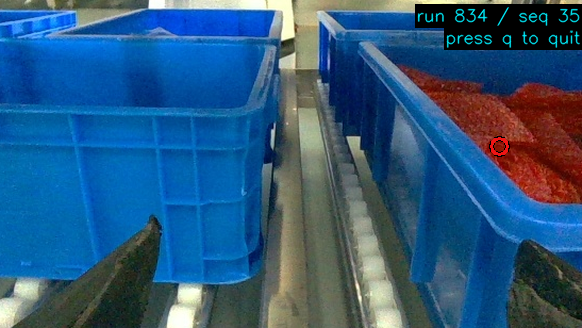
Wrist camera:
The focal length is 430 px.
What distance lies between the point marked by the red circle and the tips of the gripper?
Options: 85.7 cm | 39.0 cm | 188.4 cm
39.0 cm
